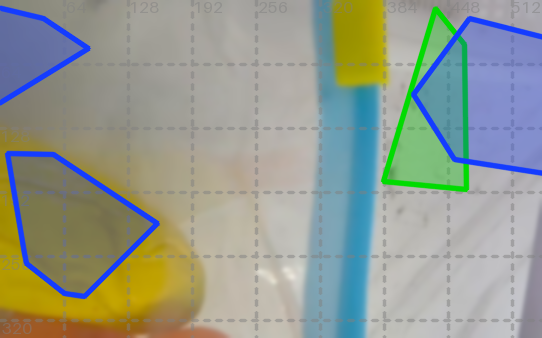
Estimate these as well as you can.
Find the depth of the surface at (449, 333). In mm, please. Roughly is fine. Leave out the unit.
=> 495
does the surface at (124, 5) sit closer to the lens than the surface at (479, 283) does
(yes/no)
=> Yes
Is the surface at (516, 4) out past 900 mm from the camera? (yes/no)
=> No
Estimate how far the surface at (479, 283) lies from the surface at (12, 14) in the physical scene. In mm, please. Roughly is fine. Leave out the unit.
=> 498
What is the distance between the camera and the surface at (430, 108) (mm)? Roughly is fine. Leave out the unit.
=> 407
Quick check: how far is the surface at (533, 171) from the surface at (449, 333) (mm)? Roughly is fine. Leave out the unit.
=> 238
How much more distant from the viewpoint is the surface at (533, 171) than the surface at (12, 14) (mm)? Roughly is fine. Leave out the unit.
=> 338
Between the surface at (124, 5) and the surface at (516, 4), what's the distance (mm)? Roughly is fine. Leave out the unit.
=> 315
